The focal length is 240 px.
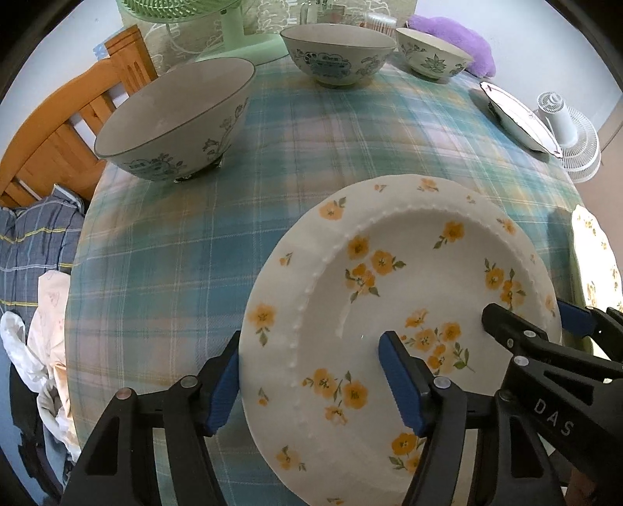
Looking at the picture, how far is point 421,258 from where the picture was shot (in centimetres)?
12.8

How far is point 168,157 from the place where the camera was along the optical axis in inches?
4.17

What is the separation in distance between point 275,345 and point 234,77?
0.175 metres

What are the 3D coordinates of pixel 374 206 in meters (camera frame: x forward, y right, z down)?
(0.116, 0.031, -0.033)

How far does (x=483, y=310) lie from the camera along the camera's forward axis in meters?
0.121

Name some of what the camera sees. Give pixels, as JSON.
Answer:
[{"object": "wooden chair", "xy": [58, 148]}, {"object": "purple cushion", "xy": [459, 39]}]

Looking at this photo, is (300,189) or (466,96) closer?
(300,189)

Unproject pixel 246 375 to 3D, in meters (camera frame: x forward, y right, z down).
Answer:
(0.092, -0.029, 0.044)

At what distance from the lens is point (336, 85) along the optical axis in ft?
0.667

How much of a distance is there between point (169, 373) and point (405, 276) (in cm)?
15.1

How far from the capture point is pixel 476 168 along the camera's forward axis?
0.178m

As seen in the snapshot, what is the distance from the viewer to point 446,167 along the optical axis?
174mm

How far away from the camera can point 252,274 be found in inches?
5.46

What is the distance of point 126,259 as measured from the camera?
14.0 centimetres

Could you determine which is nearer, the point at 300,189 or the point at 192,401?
the point at 192,401

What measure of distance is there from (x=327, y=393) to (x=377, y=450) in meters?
0.044

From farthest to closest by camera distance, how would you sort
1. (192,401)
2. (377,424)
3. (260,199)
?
(260,199), (377,424), (192,401)

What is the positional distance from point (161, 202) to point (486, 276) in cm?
23.9
